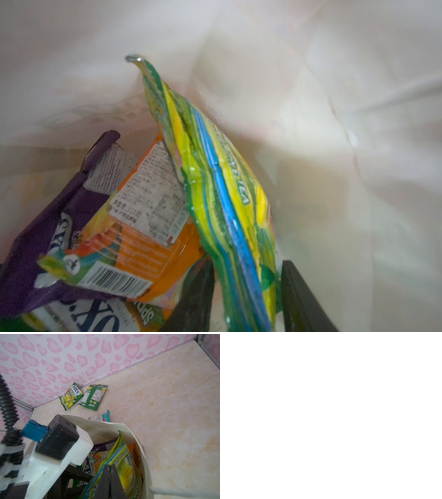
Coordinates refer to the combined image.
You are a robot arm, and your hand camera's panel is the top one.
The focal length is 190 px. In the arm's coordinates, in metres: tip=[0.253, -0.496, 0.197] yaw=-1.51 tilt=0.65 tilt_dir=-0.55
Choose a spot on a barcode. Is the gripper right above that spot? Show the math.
Barcode: at (116, 280)
Going straight down, the gripper lands at: (245, 272)
Gap right in the image ≈ -0.064 m
Gap up in the image ≈ -0.012 m
Image right, in the arm's axes = (cos(yaw), sin(yaw)) = (cos(-1.51), sin(-1.51)) = (0.061, -0.998)
Image up, in the arm's axes = (-sin(yaw), cos(yaw)) = (0.998, 0.061)
Move = gap right × image right + gap up × image up = -0.064 × (0.061, -0.998) + (-0.012) × (0.998, 0.061) = (-0.016, 0.063) m
New position = tip + move = (0.253, -0.496) + (-0.016, 0.063) = (0.237, -0.433) m
Distance to move = √((-0.016)² + 0.063²) = 0.065 m
Lined up (within 0.02 m)? 0.065 ≥ 0.02, so no
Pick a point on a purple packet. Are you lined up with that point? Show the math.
Purple packet: at (30, 243)
Going straight down, the gripper lands at: (245, 272)
Gap right in the image ≈ -0.114 m
Gap up in the image ≈ 0.008 m
Image right, in the arm's axes = (cos(yaw), sin(yaw)) = (cos(-1.51), sin(-1.51)) = (0.061, -0.998)
Image up, in the arm's axes = (-sin(yaw), cos(yaw)) = (0.998, 0.061)
Move = gap right × image right + gap up × image up = -0.114 × (0.061, -0.998) + 0.008 × (0.998, 0.061) = (0.001, 0.114) m
New position = tip + move = (0.253, -0.496) + (0.001, 0.114) = (0.254, -0.382) m
Distance to move = √(0.001² + 0.114²) = 0.114 m
Lined up (within 0.02 m)? 0.114 ≥ 0.02, so no
